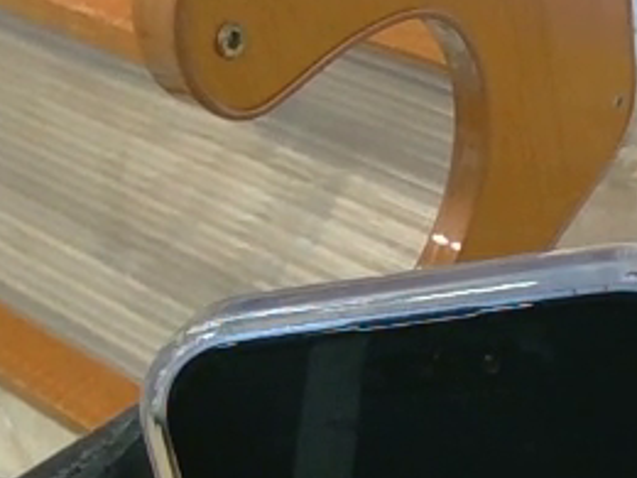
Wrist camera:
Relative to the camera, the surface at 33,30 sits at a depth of 47.6 cm.
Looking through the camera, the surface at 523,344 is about 12.2 cm away.
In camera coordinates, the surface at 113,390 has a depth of 32.4 cm.
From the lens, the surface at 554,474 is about 12.5 cm away.
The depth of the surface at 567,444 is 12.4 cm.
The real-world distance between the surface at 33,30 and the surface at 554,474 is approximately 39.7 cm.
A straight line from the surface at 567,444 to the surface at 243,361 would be 4.0 cm long.
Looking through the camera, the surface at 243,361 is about 13.0 cm away.
